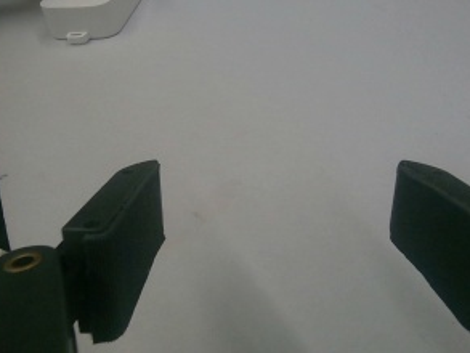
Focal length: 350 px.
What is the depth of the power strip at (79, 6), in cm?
34.2
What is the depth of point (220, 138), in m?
0.224
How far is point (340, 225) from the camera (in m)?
0.175
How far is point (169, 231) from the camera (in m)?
0.175
